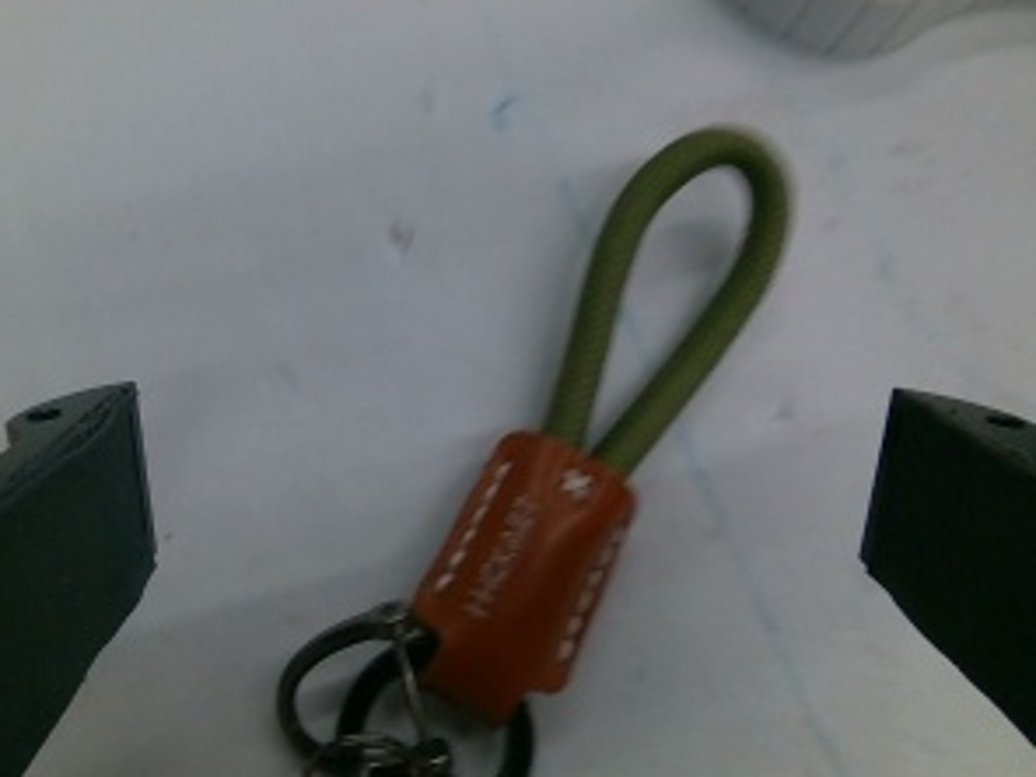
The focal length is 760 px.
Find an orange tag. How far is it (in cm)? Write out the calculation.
Location: (509, 593)
Edge pixels: (459, 702), (583, 455)
Size in the image = √((583 − 459)² + (702 − 455)²) = 276 px
True size ≈ 3.9 cm
Distance = focal length × true size ÷ size in the image = 760 × 3.9 ÷ 276 = 10.7 cm
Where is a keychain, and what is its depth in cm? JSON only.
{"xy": [484, 638], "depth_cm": 10.4}
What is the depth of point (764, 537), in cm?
12.7
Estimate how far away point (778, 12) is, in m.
0.154
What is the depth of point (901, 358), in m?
0.140
